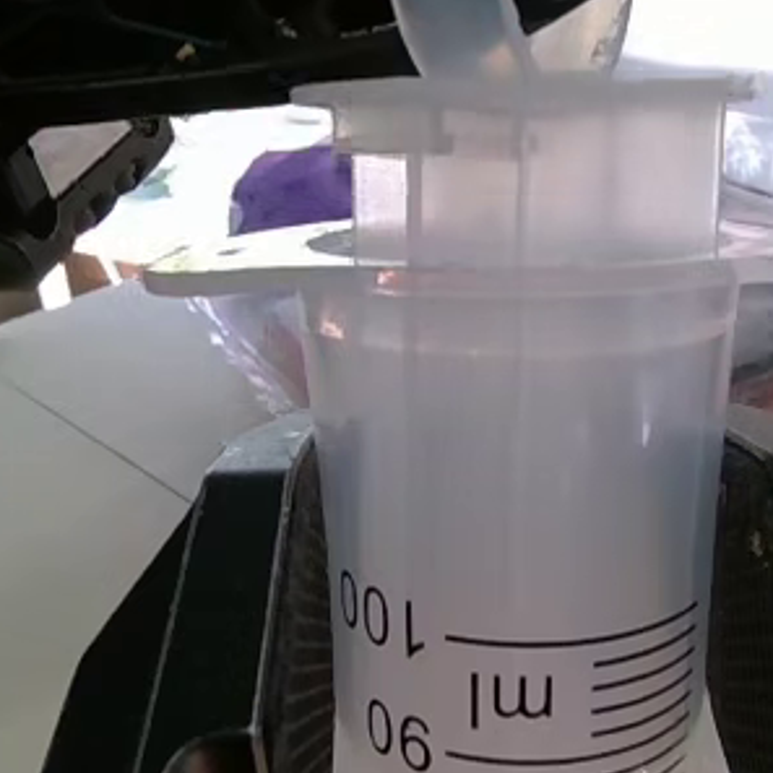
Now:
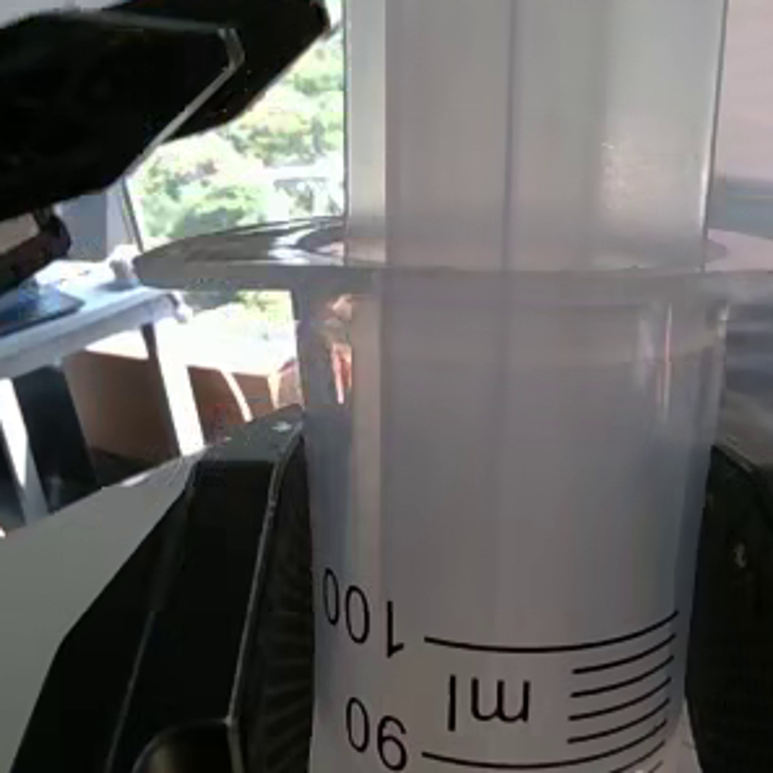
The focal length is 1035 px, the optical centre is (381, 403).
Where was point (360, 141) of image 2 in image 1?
moved
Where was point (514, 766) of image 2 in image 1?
moved
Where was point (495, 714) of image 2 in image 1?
moved
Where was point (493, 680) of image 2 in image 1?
moved
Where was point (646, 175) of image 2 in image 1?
moved
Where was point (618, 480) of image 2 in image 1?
moved
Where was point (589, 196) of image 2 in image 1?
moved
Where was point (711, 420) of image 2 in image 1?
on the gripper
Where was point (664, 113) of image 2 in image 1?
moved
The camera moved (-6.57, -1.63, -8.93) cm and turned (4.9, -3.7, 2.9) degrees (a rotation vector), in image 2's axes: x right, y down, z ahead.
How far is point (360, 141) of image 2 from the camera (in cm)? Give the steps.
In image 1: it moved, so can't triangulate
Estimated depth: about 7.9 cm
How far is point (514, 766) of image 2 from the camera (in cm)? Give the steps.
In image 1: it moved, so can't triangulate
Estimated depth: about 8.2 cm
